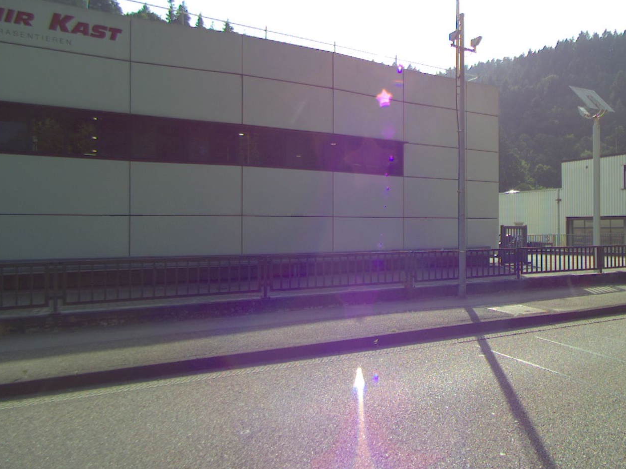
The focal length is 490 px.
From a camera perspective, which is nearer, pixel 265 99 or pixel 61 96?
pixel 61 96

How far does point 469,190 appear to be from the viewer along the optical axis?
19.2 meters

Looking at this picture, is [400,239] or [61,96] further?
[400,239]

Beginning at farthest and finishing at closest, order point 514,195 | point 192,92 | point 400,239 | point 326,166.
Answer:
point 514,195 → point 400,239 → point 326,166 → point 192,92

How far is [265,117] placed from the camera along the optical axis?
15498mm

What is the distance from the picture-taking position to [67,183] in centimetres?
1393

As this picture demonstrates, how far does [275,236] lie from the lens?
15.8 metres

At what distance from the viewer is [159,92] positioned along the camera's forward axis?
47.9 feet

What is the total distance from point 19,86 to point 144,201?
12.9ft

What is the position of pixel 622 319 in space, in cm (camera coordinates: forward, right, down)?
(673, 452, 121)

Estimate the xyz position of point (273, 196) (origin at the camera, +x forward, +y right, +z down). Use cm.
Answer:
(1569, -119, -115)

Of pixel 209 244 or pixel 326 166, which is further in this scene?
pixel 326 166

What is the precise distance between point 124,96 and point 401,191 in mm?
9359

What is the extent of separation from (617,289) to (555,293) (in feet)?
4.59

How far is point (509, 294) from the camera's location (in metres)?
8.37

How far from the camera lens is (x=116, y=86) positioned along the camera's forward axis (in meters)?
14.3

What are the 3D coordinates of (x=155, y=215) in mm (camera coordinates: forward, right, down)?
(14677, -4341, -527)

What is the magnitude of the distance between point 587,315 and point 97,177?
40.8ft

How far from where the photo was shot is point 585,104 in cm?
1173

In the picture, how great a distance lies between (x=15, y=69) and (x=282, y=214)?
7.65 meters

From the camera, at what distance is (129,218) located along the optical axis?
1450 centimetres

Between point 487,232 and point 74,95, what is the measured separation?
587 inches

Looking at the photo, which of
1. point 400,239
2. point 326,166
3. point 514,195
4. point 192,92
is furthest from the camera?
point 514,195
